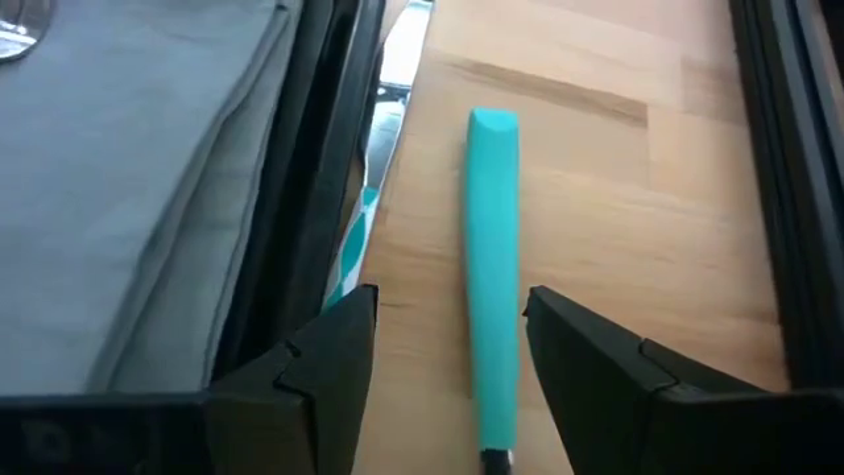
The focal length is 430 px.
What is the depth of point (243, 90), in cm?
14.9
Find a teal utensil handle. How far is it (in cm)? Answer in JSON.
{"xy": [489, 264], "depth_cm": 13.7}
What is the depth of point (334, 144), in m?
0.145
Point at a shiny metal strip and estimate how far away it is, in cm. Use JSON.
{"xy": [396, 66], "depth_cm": 17.1}
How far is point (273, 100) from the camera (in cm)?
14.9
